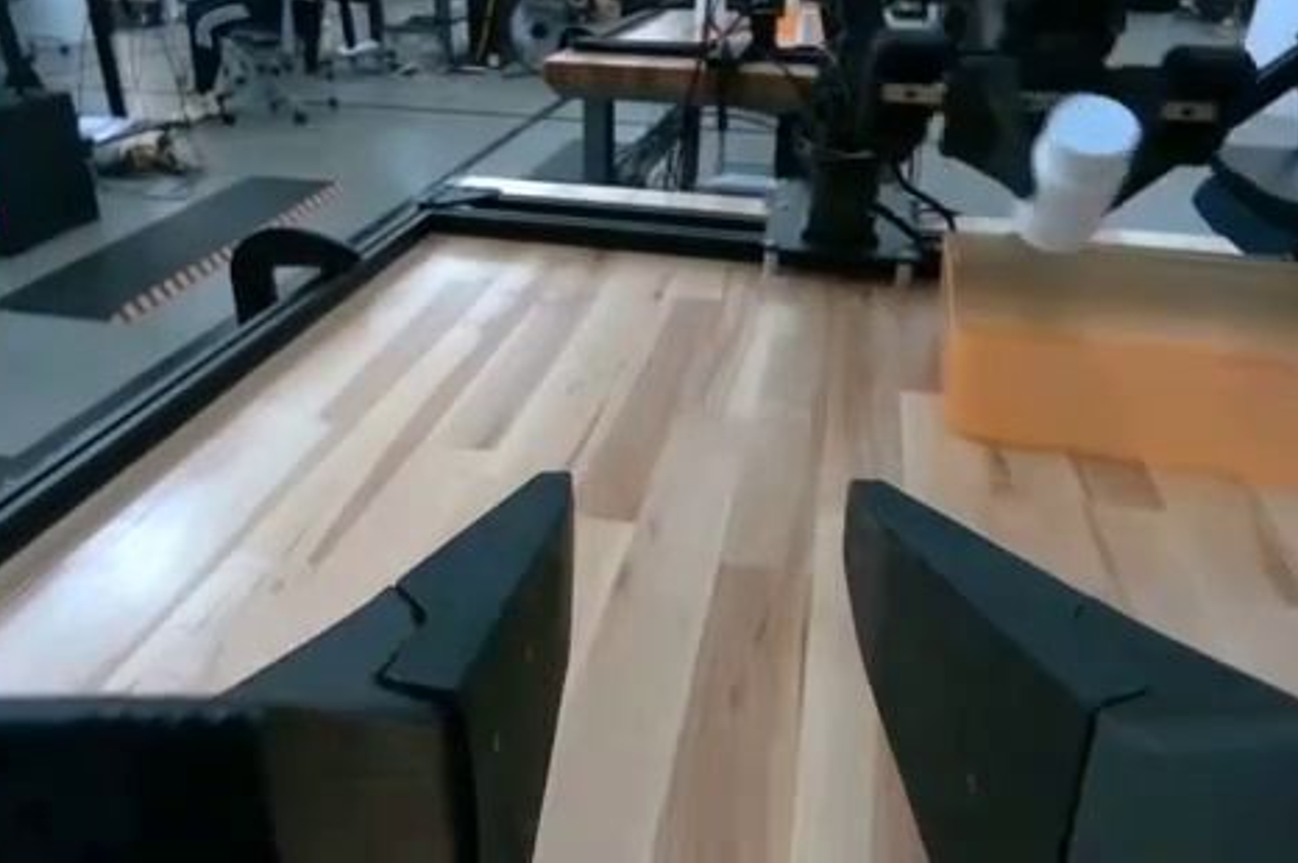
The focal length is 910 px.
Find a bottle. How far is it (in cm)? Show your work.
Pixel: (1087, 143)
Opposite edges: (1038, 245), (1111, 100)
Size in the image = sqrt((1111 - 1038)**2 + (245 - 100)**2) = 162 px
Actual size ~ 7.5 cm
Depth = focal length * actual size / size in the image = 910 * 7.5 / 162 = 42.1 cm
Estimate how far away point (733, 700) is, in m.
0.35
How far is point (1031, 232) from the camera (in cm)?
46.4
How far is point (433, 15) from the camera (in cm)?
528.3
